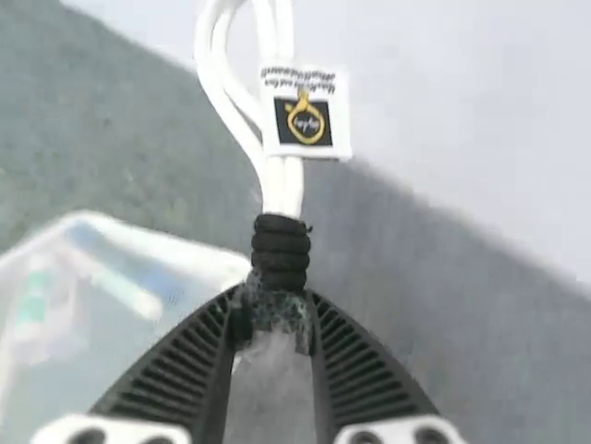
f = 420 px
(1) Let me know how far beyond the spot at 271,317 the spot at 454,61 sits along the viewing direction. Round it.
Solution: 22 cm
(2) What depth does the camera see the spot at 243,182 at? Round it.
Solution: 41 cm
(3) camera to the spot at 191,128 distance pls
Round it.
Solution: 43 cm
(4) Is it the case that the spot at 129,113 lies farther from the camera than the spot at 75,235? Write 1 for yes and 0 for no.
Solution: 1
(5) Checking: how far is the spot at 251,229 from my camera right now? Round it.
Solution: 39 cm
